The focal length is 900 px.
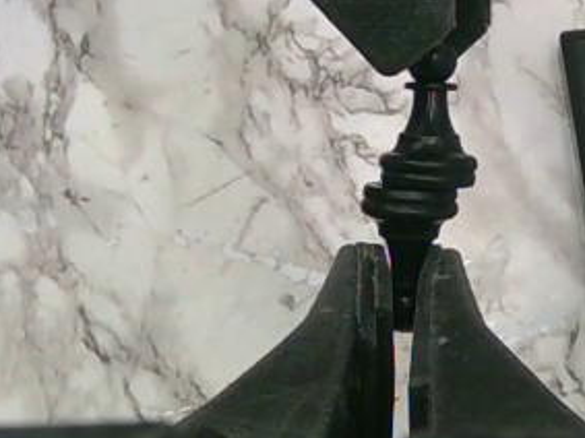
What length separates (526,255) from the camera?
35.9 centimetres

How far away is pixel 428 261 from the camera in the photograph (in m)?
0.133

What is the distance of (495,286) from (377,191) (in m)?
0.226

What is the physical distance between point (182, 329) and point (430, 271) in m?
0.265

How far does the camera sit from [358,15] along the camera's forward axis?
0.120 m

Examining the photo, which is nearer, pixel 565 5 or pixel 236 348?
pixel 236 348

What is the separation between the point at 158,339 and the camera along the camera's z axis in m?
0.382

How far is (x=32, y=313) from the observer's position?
0.403 m

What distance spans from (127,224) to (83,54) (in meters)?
0.105

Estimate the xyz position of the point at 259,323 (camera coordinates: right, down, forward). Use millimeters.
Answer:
(-12, 42, 375)

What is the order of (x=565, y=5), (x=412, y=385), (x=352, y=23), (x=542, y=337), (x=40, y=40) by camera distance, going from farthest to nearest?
(x=40, y=40), (x=565, y=5), (x=542, y=337), (x=352, y=23), (x=412, y=385)

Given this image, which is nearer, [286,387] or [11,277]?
[286,387]

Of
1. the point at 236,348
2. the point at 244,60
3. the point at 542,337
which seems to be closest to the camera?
the point at 542,337

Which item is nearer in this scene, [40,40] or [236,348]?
[236,348]

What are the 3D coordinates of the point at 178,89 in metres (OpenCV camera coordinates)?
(-0.053, -0.063, 0.443)

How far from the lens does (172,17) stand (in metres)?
0.466

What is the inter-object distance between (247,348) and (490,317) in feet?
0.322

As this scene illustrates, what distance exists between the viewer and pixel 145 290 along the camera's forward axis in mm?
395

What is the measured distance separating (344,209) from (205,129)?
82mm

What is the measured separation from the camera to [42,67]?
469 mm

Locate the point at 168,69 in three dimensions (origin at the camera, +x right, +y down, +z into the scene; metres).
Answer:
(-0.059, -0.074, 0.451)

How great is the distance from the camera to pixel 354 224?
38.5 cm

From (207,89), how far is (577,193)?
18.2cm
